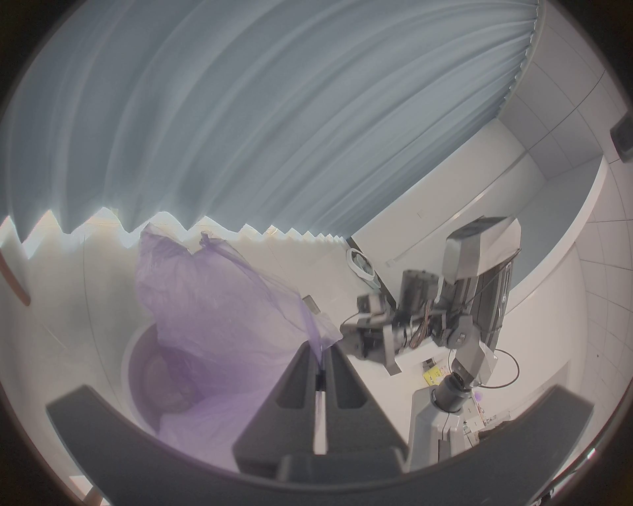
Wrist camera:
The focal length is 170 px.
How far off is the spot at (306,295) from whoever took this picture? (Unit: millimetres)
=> about 897 millimetres
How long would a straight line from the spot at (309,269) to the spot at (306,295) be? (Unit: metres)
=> about 0.226 metres
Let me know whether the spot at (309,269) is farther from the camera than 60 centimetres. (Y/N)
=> Y
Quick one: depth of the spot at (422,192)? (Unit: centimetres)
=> about 168.9 centimetres
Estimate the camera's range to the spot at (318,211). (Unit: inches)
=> about 42.1 inches
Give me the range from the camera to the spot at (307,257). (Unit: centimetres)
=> about 115.9 centimetres
